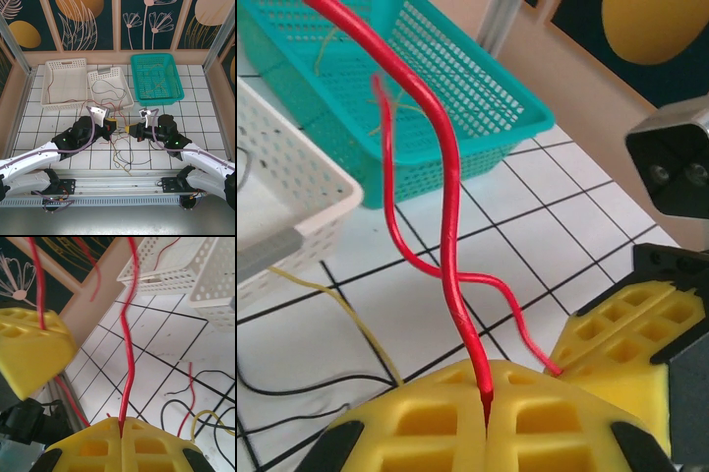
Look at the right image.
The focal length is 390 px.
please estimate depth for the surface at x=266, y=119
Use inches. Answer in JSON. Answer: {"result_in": 12.7}
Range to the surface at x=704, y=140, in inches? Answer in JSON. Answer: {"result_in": 5.1}
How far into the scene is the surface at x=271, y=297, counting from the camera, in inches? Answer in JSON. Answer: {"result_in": 12.0}
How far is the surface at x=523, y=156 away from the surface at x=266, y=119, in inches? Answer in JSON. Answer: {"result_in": 14.3}
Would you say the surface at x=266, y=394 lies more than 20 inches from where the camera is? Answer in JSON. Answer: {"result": false}
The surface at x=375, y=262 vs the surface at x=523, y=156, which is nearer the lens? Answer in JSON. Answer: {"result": "surface at x=375, y=262"}
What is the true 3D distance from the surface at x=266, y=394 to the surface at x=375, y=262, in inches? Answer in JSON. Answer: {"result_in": 5.5}
